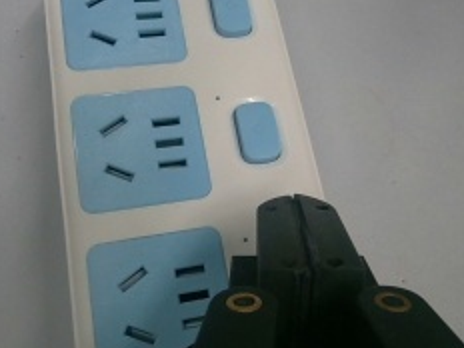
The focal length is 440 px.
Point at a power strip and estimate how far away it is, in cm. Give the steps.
Pixel: (183, 131)
Endpoints: (59, 169), (310, 148)
Span in the image = √((310 - 59)² + (169 - 148)²) = 252 px
Actual span ≈ 7.0 cm
Depth = focal length × actual span / span in the image = 440 × 7.0 / 252 = 12.2 cm
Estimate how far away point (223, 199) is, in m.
0.119
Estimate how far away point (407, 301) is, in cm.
7.2
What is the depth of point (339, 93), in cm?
16.7
